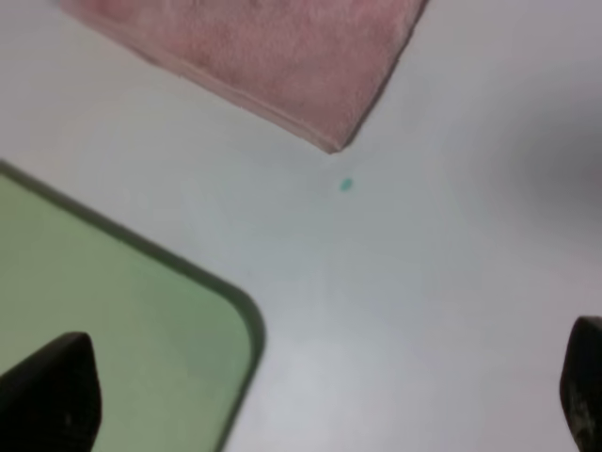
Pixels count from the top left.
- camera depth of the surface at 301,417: 36.5 cm.
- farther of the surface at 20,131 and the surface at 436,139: The surface at 20,131.
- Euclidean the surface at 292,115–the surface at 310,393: 17.6 cm.
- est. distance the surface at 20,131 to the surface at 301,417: 30.0 cm.
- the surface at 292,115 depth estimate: 36.1 cm.
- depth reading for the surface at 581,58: 31.6 cm.
